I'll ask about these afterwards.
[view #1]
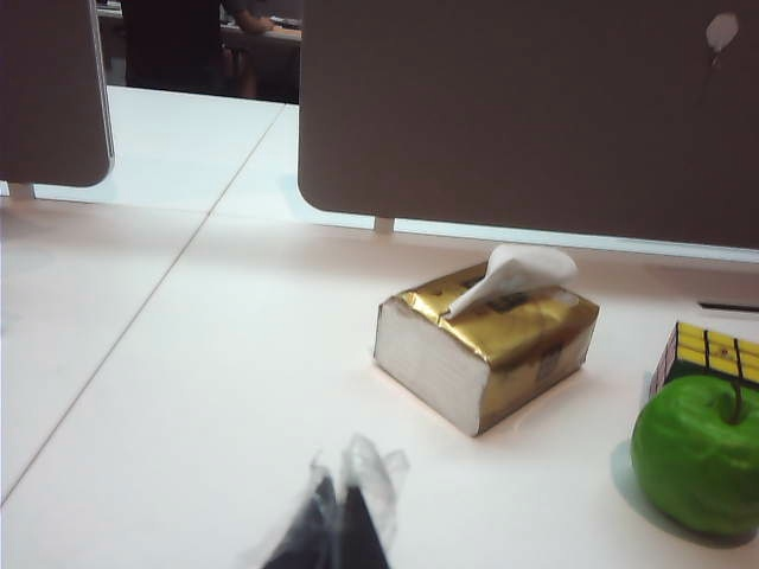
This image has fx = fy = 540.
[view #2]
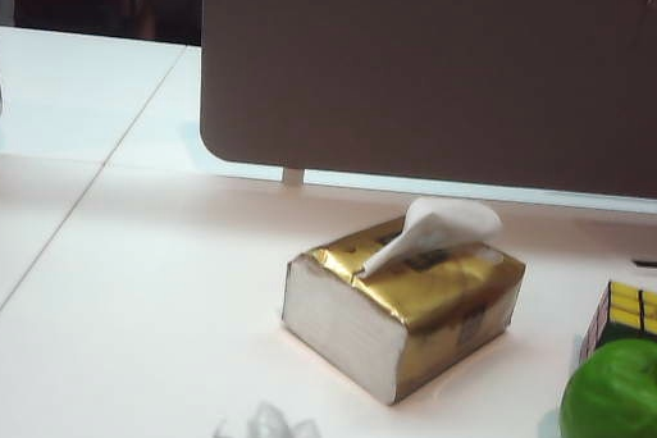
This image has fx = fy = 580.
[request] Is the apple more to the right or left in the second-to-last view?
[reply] right
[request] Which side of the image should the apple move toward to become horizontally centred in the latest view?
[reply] left
